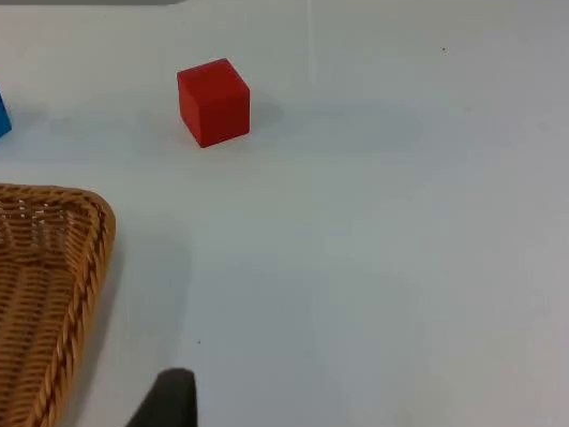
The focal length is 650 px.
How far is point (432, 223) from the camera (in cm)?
52.0
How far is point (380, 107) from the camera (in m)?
0.615
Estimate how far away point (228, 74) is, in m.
0.563
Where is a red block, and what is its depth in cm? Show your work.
Location: (212, 92)
Endpoints: (202, 64), (227, 139)
Span in pixels = √((227 - 202)² + (139 - 64)²) = 79 px
True span ≈ 6.8 cm
Depth = focal length × true span / span in pixels = 650 × 6.8 / 79 = 55.9 cm
